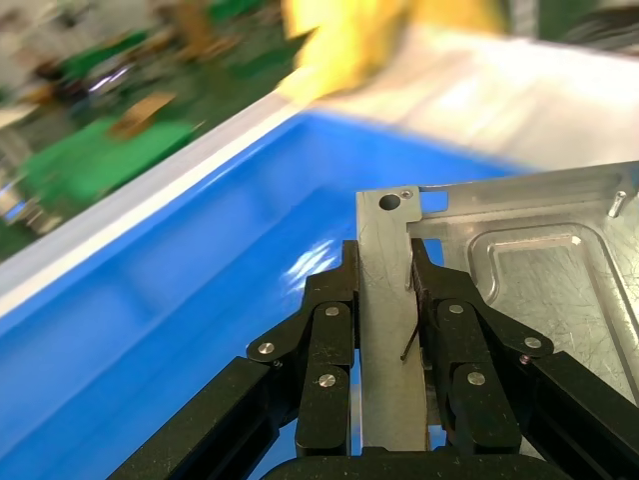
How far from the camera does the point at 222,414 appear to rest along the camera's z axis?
0.290 ft

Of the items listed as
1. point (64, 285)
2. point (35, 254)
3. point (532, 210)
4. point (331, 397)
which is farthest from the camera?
point (35, 254)

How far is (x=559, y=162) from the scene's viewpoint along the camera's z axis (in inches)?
14.98

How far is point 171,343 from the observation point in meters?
0.319

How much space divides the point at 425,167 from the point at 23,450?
0.327 m

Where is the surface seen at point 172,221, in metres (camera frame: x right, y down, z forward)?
(-0.103, -0.013, 0.314)

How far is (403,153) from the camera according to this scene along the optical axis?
0.334 meters

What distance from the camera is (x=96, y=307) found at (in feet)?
0.963

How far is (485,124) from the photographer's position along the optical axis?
43.3cm

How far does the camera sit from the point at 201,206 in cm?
32.9

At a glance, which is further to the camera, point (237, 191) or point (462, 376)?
point (237, 191)

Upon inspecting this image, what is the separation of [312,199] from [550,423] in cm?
32.4

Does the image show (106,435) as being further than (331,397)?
Yes

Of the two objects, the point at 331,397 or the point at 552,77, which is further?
the point at 552,77

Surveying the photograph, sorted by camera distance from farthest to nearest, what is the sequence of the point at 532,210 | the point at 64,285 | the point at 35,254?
1. the point at 35,254
2. the point at 64,285
3. the point at 532,210

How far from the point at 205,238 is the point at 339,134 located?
138 mm

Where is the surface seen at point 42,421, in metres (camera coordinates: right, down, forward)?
(-0.178, 0.117, 0.291)

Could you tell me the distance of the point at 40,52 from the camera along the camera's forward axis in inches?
125.17

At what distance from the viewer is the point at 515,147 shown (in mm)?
403

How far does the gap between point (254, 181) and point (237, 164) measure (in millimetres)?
22

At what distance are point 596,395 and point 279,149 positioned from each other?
315 mm

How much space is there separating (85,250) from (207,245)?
0.102 m

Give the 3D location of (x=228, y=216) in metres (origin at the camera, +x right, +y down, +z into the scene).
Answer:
(-0.071, -0.018, 0.349)
